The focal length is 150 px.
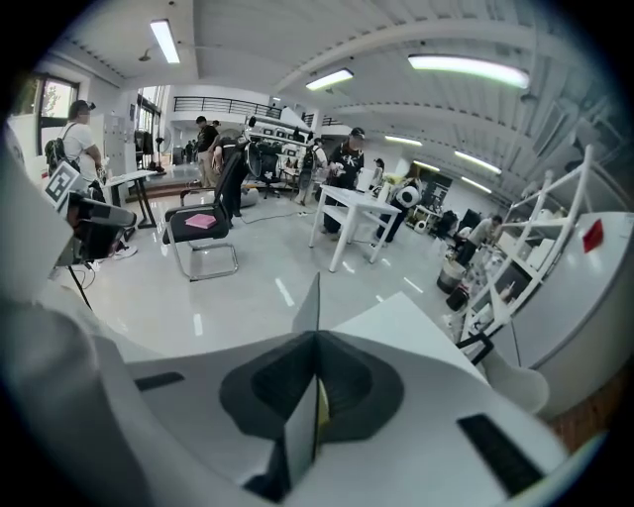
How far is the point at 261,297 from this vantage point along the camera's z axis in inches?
45.60

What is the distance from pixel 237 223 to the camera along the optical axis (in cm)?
207.2

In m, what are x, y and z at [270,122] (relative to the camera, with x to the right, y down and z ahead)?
(-1.186, -3.403, 2.978)

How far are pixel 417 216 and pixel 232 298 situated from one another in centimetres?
570.9

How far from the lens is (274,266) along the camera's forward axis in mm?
1506

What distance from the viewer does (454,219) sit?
14.338ft

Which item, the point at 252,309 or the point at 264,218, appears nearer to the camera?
the point at 252,309

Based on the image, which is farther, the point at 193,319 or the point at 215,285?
the point at 215,285

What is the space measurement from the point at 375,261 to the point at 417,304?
2.656 ft

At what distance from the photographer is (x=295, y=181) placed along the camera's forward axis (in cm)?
359.8

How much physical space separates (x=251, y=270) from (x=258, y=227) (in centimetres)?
95.9

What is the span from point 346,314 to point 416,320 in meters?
0.937

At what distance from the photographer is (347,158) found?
1.723 metres

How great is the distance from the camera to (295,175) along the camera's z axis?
3.231 m

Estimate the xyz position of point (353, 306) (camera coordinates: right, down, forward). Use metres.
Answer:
(0.325, 0.464, 1.314)

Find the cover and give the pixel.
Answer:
[309,296]

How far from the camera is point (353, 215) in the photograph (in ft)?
4.153

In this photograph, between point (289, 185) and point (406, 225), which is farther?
point (406, 225)
